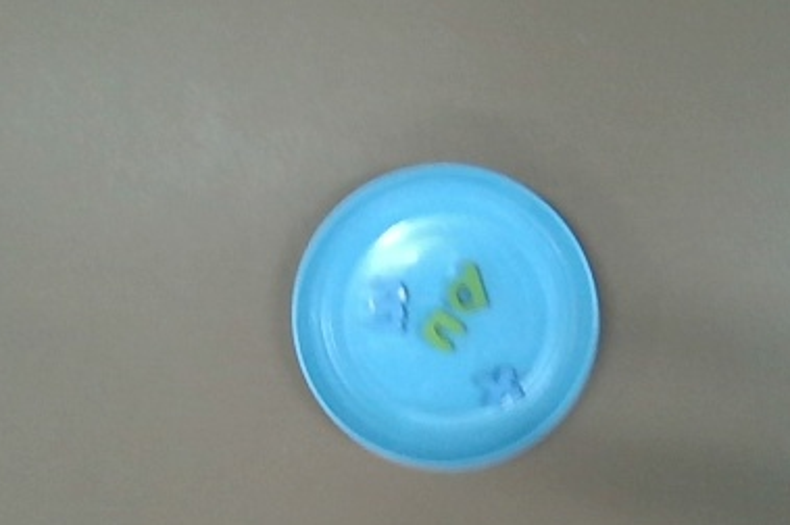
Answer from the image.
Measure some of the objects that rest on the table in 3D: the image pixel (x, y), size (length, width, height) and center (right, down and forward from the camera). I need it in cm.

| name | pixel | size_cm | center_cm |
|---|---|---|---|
| blue plate | [447, 317] | [19.7, 19.5, 2.0] | [3.2, 3.8, 54.3] |

